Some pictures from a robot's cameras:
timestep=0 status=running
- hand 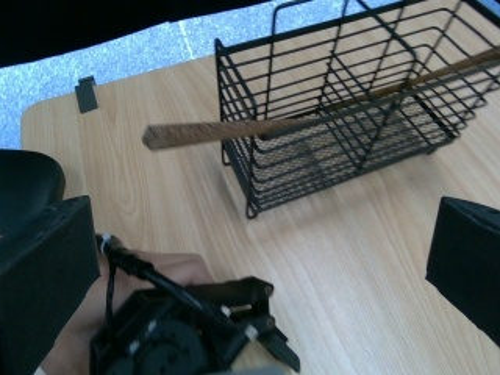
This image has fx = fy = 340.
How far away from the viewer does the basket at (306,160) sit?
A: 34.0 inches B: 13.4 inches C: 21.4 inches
B
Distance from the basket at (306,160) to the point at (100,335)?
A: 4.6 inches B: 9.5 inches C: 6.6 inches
B
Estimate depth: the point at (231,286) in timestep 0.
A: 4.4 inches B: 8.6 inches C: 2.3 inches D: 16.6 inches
B
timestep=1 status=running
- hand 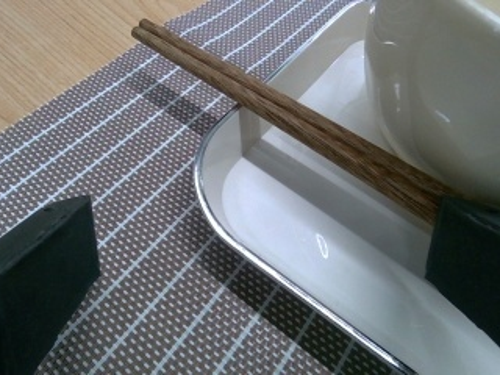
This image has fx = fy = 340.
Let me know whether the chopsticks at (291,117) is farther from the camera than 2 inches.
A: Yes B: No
A
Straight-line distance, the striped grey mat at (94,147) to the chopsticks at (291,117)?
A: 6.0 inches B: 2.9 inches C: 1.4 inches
B
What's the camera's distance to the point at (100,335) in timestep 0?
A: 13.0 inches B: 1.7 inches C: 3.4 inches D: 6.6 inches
D
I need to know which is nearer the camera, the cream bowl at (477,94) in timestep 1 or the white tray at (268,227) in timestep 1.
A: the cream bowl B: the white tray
A
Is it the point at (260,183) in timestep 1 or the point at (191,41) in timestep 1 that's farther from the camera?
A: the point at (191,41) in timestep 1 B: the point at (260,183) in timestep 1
A
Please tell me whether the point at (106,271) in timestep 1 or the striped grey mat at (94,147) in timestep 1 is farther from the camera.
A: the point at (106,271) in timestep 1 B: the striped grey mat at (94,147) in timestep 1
B
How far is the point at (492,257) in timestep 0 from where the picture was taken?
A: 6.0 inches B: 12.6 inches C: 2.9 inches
C
